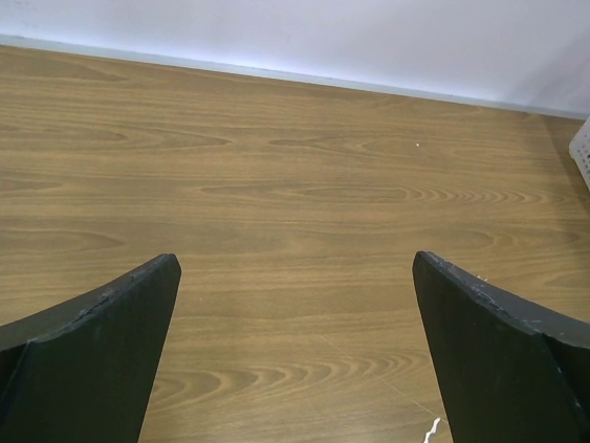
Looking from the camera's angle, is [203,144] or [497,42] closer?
[203,144]

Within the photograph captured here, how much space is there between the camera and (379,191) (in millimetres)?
545

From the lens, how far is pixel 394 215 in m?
0.533

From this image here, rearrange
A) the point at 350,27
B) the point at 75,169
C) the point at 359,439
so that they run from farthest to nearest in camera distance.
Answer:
the point at 350,27, the point at 75,169, the point at 359,439

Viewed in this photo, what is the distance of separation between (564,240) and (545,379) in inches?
24.77

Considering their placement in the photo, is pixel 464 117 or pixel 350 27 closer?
pixel 350 27

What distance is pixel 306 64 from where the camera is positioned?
60.5cm

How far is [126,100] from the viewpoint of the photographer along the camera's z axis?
507mm

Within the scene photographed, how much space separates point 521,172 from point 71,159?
633 millimetres

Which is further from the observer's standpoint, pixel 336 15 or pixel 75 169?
pixel 336 15

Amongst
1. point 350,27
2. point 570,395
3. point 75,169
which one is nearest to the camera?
point 570,395

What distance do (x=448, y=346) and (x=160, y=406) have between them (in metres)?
0.329

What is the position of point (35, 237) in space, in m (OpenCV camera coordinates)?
(-0.260, 0.015, 0.406)

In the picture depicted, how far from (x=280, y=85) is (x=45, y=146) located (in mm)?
312

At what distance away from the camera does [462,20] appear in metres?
0.560

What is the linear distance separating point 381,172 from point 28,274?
0.429 meters

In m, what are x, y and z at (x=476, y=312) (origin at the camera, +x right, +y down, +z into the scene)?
(0.044, 0.022, 0.098)

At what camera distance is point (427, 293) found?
5.35 inches

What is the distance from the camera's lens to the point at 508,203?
596mm

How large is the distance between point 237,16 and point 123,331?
1.693 ft

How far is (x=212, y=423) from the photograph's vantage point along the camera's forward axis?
374 mm

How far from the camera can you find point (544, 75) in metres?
0.674

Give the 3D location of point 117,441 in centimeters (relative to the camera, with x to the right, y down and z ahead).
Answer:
(-4.4, 5.5, 10.2)
